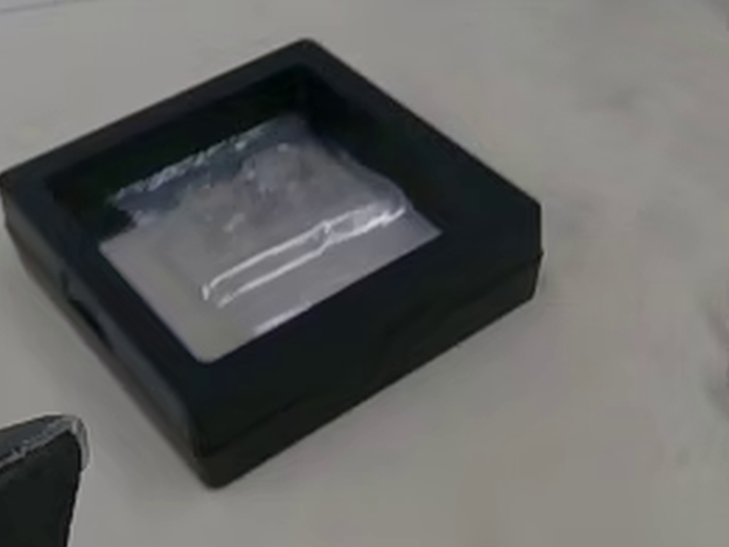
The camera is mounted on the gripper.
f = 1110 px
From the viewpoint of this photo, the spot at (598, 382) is 178 mm away.
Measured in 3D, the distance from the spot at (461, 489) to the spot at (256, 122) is 87 mm.
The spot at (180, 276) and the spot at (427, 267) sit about 43 mm from each other.
